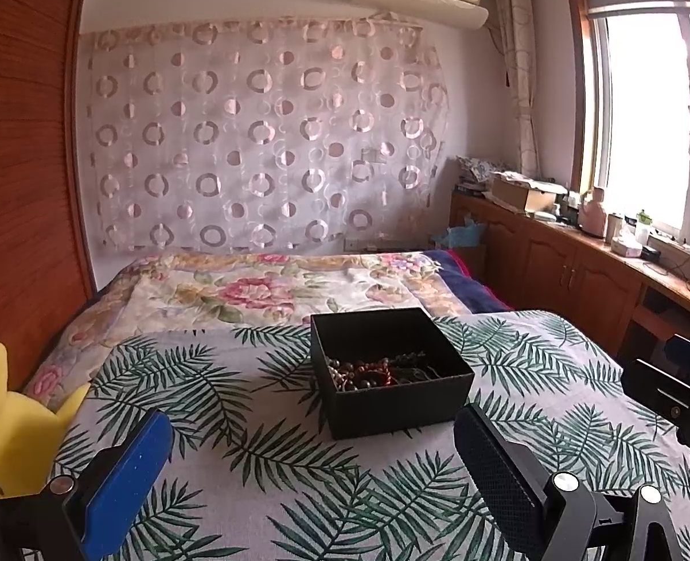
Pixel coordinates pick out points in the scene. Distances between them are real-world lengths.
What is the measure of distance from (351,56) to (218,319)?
5.792 feet

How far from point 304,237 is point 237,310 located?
1.215 meters

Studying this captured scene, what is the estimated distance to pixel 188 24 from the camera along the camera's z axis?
153.6 centimetres

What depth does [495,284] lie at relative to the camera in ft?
6.305

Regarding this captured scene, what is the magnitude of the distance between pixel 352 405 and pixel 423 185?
2161 mm

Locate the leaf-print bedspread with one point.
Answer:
(257,522)

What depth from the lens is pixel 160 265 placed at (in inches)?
49.84

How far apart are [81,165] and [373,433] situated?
230.9 centimetres

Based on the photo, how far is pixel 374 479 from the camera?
244mm

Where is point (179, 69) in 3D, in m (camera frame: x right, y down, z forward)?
(-0.926, -1.266, 1.633)

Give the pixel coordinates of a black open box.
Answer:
(392, 379)

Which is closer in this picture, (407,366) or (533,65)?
(407,366)

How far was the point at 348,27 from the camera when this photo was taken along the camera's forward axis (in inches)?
69.49

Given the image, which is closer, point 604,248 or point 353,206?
point 604,248

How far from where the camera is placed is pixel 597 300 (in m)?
1.220

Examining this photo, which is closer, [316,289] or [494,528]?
[494,528]

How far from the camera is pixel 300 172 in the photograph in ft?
6.756

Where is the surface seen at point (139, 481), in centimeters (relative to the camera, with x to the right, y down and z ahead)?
(-5.7, 5.6, 7.5)

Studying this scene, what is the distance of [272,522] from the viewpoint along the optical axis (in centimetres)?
20.0

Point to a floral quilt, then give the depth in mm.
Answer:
[269,287], 1258 mm
